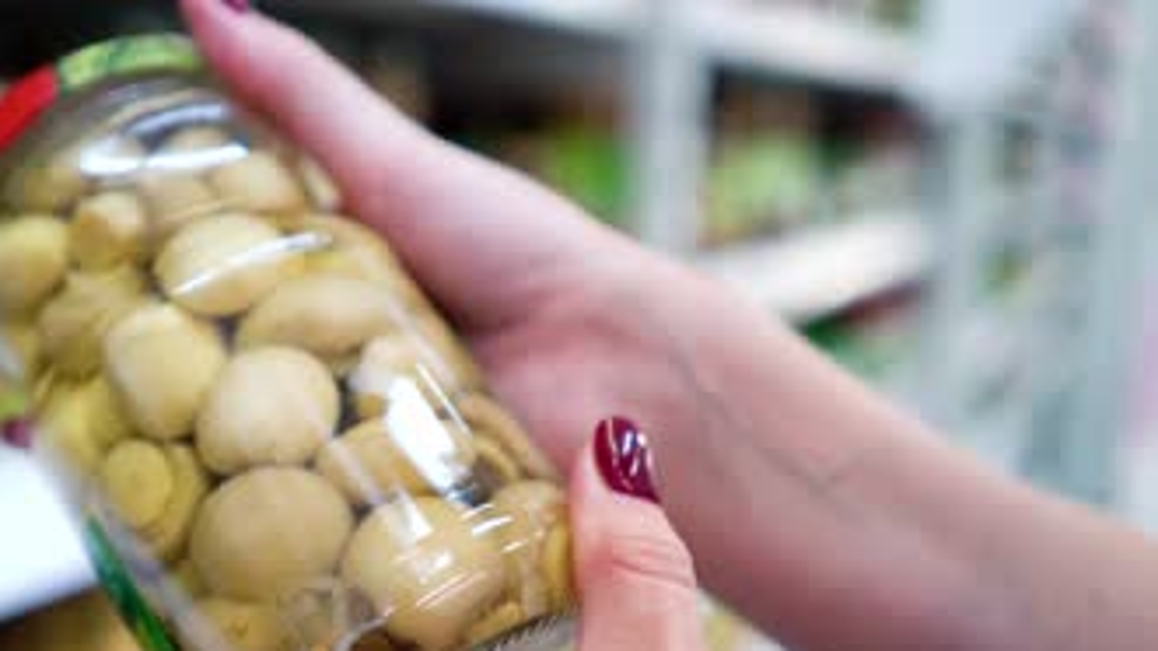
(1) Find which of point (1040, 551) and the glass jar at (250, 407) lies farther from the camera.
Solution: Point (1040, 551) is the more distant one.
(2) Is point (110, 428) more remote from the camera than point (411, 201)? Write 1 for yes and 0 for no.
Solution: 0
(3) Is point (558, 414) or the mushroom cap at (425, 568) the nearer one?
Solution: The mushroom cap at (425, 568) sits closer.
(4) Point (411, 201) to the glass jar at (250, 407), how far (mm)?
Solution: Looks like 130 millimetres.
